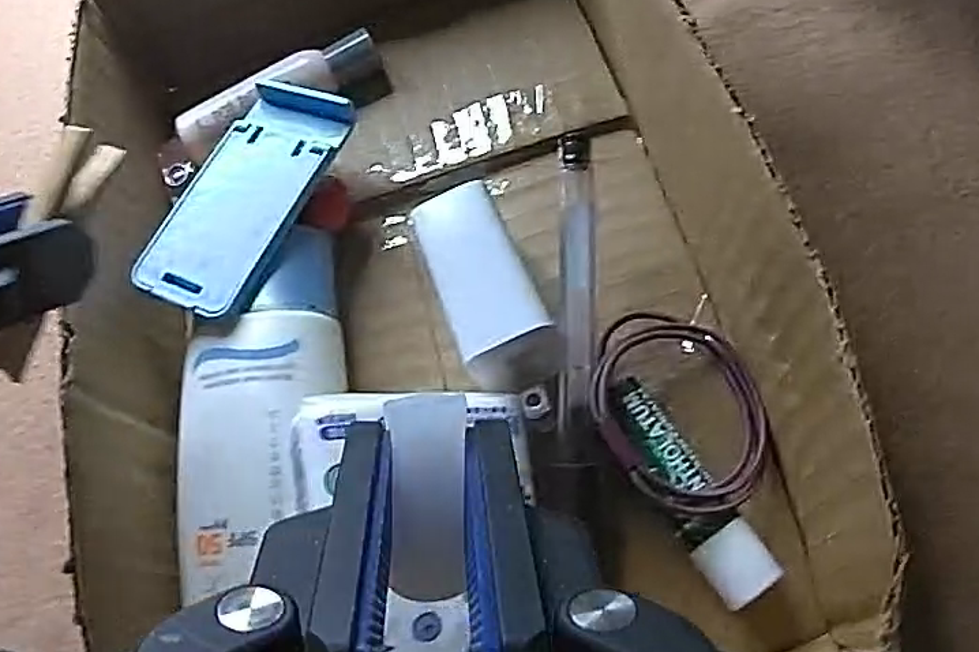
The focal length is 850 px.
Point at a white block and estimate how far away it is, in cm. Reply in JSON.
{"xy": [484, 277], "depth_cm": 20.5}
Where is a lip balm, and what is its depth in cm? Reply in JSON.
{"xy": [694, 484], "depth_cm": 18.7}
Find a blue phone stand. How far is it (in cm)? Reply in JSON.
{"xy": [244, 212], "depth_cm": 23.7}
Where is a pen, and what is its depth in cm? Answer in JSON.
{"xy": [576, 238], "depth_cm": 23.3}
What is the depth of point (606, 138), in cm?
25.5
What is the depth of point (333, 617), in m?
0.08
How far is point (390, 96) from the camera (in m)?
0.28
